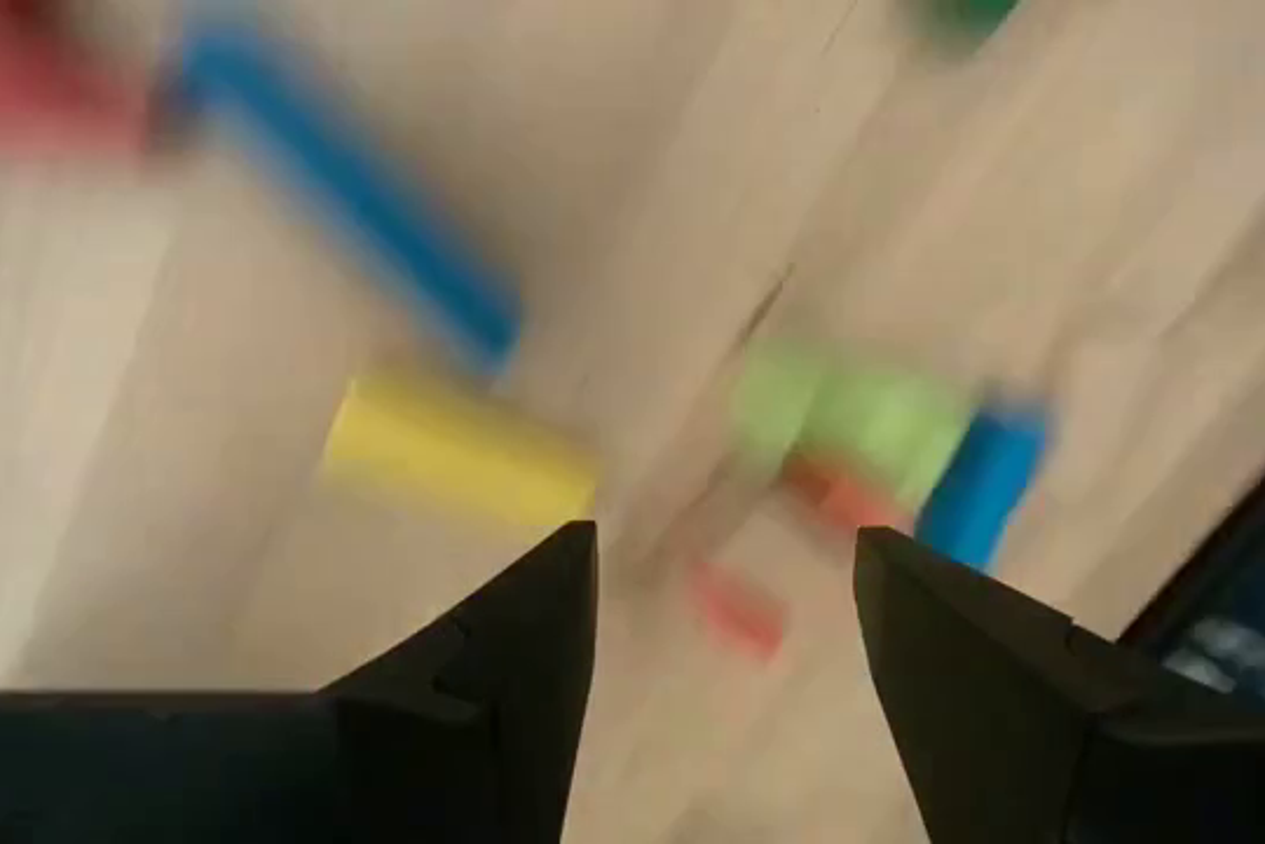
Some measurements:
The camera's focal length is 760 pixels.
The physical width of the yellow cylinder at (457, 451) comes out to 3.4 cm.
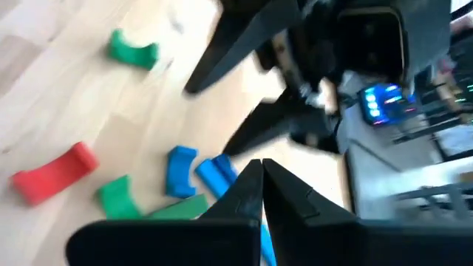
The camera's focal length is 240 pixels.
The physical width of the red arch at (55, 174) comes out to 3.0 cm.
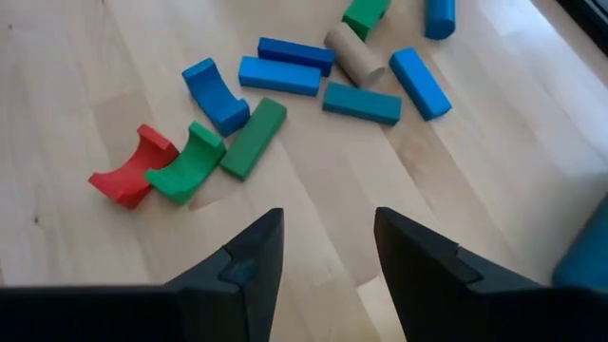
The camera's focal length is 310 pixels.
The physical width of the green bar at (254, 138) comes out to 2.7 cm.
